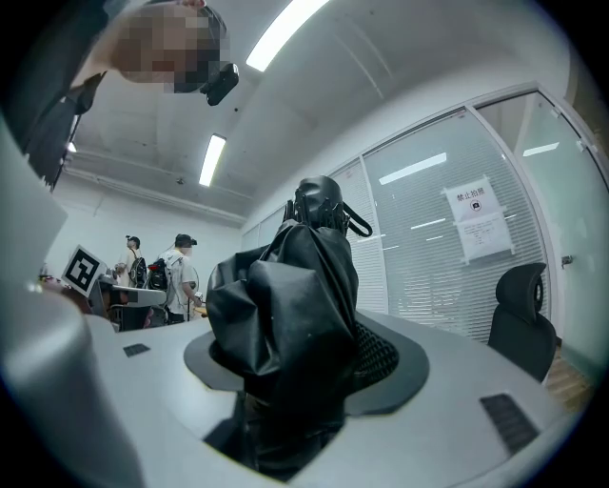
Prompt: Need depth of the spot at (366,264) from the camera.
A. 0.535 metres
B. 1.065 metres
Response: B. 1.065 metres

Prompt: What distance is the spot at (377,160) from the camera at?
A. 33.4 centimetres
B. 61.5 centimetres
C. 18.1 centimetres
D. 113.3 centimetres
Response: D. 113.3 centimetres

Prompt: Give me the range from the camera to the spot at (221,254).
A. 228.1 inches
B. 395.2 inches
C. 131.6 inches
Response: C. 131.6 inches

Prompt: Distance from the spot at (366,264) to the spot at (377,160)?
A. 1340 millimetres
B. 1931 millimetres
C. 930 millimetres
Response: C. 930 millimetres

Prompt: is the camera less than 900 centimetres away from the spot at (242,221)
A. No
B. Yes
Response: B. Yes

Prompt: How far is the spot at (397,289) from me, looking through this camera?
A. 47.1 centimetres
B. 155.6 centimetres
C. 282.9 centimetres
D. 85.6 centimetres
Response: D. 85.6 centimetres

